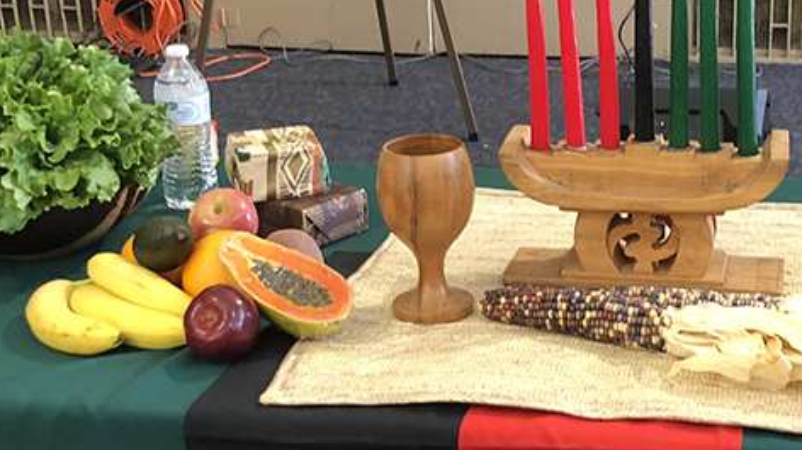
(1) How far does the camera sit from the woven straw placemat located at 612,367? Report lengths in meters.
Solution: 1.98 m
(2) Tell me how far into the scene the kinara candle holder located at 643,214 sits, measured from the camera. Report lengths in meters.
Solution: 2.08 m
(3) how far the woven straw placemat located at 612,367 from the kinara candle holder located at 643,214
Report lengths in meters.
Solution: 0.19 m
(4) Range to the dried indian corn cob located at 604,311? Report lengths in meters.
Solution: 2.03 m
(5) Looking at this photo, what's the depth of the surface at 51,320? Report lengths in meters.
Solution: 2.02 m
(6) So how far away from us is the surface at 274,406 in this picture? Report lengths in meters.
Solution: 1.91 m
